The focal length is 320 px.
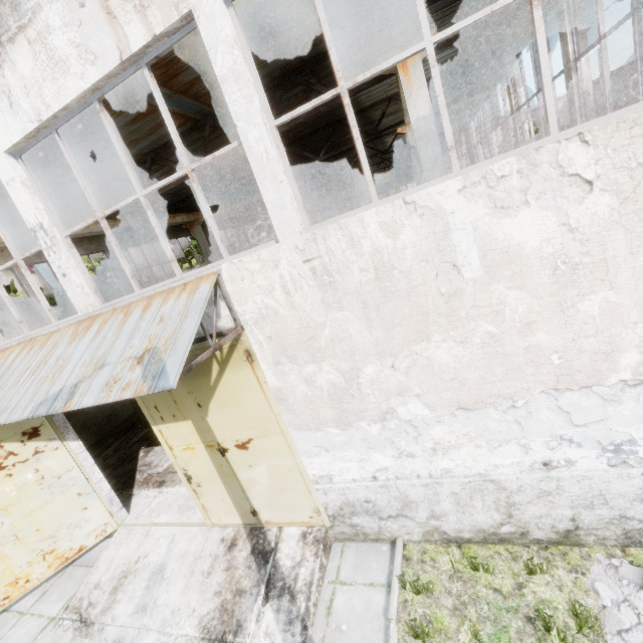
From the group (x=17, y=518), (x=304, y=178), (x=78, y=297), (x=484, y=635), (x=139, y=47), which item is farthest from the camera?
(x=304, y=178)

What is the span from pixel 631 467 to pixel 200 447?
6.49m

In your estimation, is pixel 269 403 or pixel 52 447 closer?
pixel 269 403

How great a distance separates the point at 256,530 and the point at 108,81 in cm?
772

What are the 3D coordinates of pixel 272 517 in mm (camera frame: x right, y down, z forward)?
(-940, 3787, 6199)

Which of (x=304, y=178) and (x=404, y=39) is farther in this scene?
(x=304, y=178)

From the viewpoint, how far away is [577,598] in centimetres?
411

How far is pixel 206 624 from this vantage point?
530 cm

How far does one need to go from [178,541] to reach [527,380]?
7.46m

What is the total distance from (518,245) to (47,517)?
404 inches

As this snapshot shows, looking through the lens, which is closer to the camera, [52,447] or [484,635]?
[484,635]

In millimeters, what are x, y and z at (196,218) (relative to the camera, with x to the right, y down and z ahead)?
(-7143, -5881, 18359)

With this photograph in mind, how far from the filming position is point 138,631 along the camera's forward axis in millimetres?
5641

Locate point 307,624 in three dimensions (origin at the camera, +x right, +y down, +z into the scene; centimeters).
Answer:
(-20, 449, 477)

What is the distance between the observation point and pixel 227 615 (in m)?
5.30

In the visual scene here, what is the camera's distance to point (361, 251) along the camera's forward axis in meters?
3.96

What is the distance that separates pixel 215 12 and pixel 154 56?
3.38ft

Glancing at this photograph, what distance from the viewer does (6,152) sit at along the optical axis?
16.1 feet

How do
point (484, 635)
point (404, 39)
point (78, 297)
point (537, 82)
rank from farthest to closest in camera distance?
point (537, 82) → point (404, 39) → point (78, 297) → point (484, 635)

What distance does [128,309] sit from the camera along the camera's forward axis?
4957 millimetres

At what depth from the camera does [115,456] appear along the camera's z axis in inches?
457

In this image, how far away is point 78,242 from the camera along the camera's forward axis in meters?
14.9

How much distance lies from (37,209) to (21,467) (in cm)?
546
